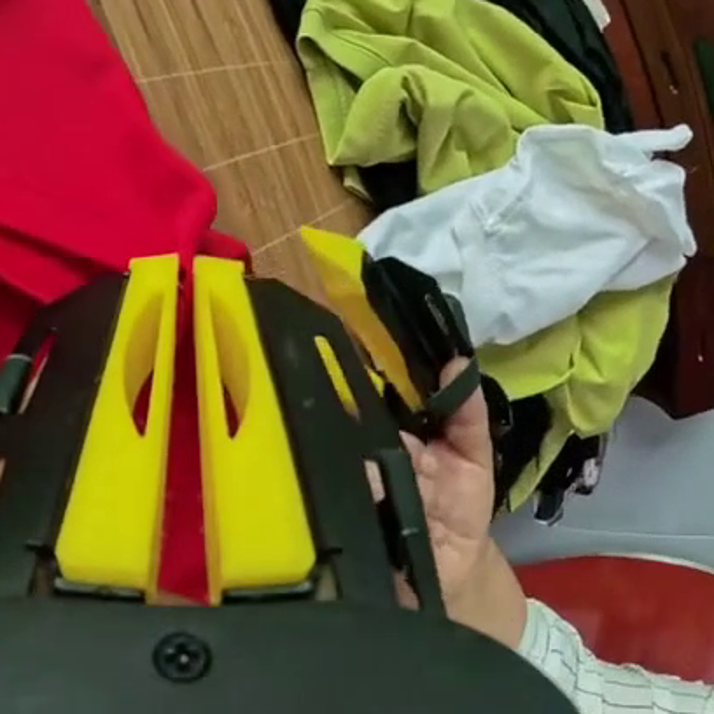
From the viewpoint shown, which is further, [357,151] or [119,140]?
[357,151]

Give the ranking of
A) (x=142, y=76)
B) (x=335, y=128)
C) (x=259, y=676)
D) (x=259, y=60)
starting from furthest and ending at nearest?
(x=335, y=128), (x=259, y=60), (x=142, y=76), (x=259, y=676)

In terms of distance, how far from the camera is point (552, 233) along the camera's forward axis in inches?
17.89

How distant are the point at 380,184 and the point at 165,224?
249 mm

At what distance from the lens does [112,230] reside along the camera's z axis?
0.215 m

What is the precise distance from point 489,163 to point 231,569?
463 mm

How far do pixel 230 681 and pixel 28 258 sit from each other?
20.9cm

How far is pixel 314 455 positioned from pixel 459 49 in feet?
1.527

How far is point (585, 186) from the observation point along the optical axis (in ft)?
1.458

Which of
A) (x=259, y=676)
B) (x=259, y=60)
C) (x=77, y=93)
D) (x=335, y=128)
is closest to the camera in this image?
(x=259, y=676)

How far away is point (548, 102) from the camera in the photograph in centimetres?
45.2

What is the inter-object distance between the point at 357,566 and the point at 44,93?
0.803ft

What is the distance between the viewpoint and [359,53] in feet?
1.273

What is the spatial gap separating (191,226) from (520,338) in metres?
0.354

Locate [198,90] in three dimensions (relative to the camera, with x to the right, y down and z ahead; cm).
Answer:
(-9.8, -17.9, 28.7)

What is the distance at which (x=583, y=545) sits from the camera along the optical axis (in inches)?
79.33

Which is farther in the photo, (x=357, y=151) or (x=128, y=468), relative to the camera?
(x=357, y=151)

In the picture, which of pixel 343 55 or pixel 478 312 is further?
pixel 478 312

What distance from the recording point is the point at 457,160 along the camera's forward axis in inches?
17.31

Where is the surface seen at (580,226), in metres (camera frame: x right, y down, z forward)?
(0.223, -0.114, 0.463)

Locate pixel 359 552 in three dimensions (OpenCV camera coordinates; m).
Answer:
(0.002, 0.029, 0.073)

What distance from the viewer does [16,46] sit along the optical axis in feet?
0.549

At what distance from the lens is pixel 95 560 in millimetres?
60
